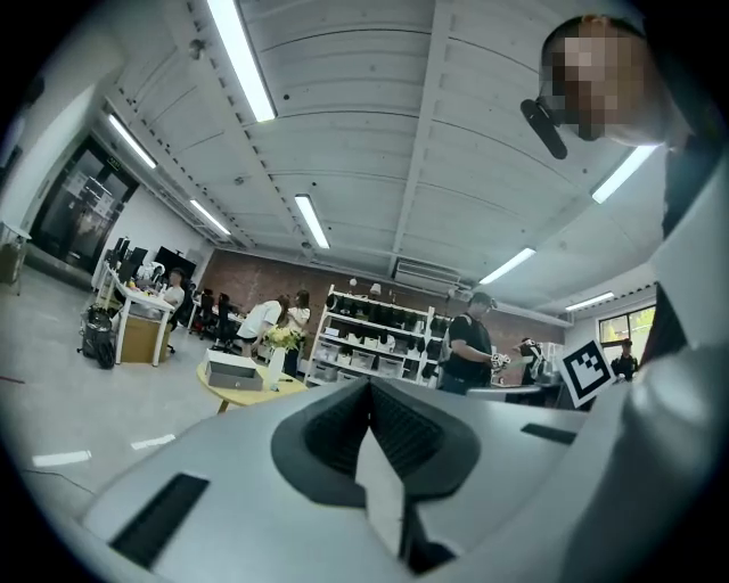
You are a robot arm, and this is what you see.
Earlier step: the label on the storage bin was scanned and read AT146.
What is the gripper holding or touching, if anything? The gripper doesn't appear to be holding any object.
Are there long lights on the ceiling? Yes, several long lights are on the ceiling.
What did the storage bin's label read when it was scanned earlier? The storage bin's label read AT146.
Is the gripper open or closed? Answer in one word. Closed
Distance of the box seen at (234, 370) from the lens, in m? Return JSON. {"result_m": 0.66}
